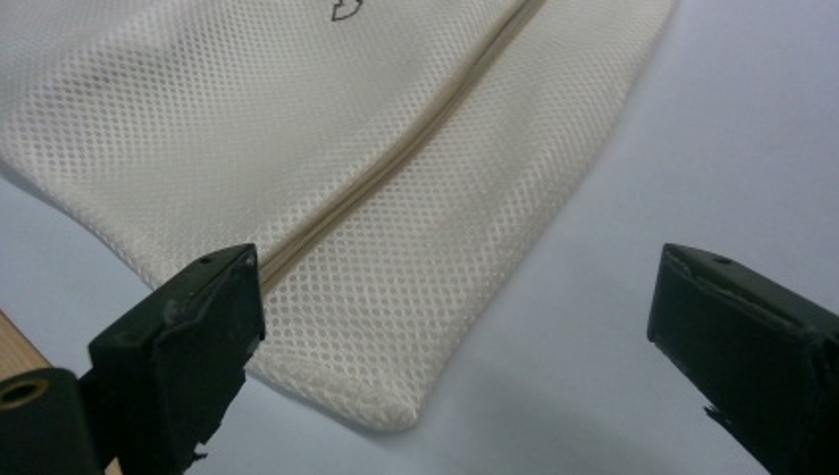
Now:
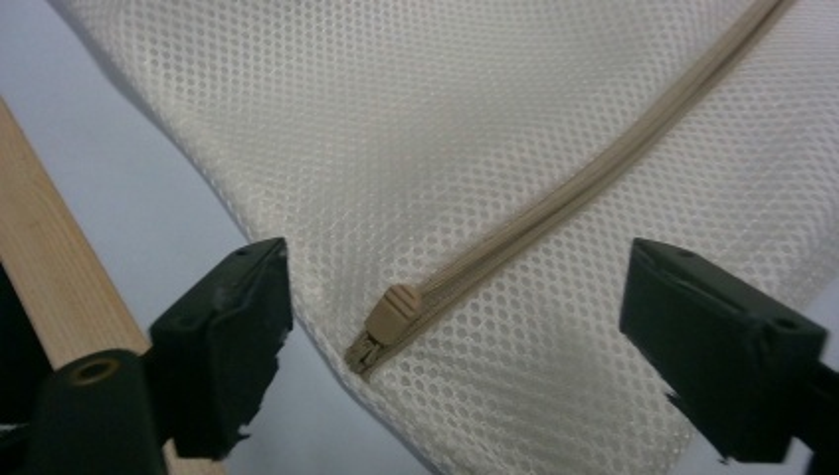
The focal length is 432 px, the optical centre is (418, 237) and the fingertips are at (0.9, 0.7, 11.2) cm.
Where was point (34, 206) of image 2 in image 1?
out of view
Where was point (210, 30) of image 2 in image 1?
[84, 122]
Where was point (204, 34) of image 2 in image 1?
[80, 126]
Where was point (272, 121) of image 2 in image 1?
[143, 178]
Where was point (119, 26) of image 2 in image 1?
[5, 132]
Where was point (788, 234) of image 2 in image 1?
[529, 172]
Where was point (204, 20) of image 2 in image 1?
[78, 115]
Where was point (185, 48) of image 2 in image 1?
[64, 139]
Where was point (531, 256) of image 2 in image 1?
[346, 223]
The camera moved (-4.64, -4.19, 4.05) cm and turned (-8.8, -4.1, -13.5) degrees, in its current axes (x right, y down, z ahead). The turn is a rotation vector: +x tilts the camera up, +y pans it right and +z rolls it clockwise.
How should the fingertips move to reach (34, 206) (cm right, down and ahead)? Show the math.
In image 1: out of view, so can't triangulate
Estimated depth ~ 15.0 cm
Right of the camera ~ -13.5 cm
Down from the camera ~ -1.1 cm
From the fingertips = (right, down, depth) - fingertips = (-13.5, -1.1, 15.0) - (0.9, 0.7, 11.2) = (-14.4, -1.8, 3.8) cm
Between the fingers? no
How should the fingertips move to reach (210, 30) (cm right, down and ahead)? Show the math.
In image 1: (84, 122)
Lens distortion: small
Without the rotation = (84, 122) rotated by (8.8, 4.1, 13.5) degrees = (154, -19)
Shift in x = 154 - 210 = -56 px
Pixels from centre = 154 - 418 = -264 px
Depth = (focal length * move right - pixels from centre * move ahead) / shift = (432 * (-4.64) - (-264) * 4.05) / (-56) = (-2004.48 - (-1069.2)) / (-56) = -935.28 / (-56) = 16.7 cm
Right of the camera = (x - centre x) * depth / focal length = (210 - 418) * 16.7 / 432 = -8.0 cm
Down from the camera = (y - centre y) * depth / focal length = (30 - 237) * 16.7 / 432 = -8.0 cm
From the fingertips = (right, down, depth) - fingertips = (-8.0, -8.0, 16.7) - (0.9, 0.7, 11.2) = (-8.9, -8.7, 5.5) cm
Between the fingers? no
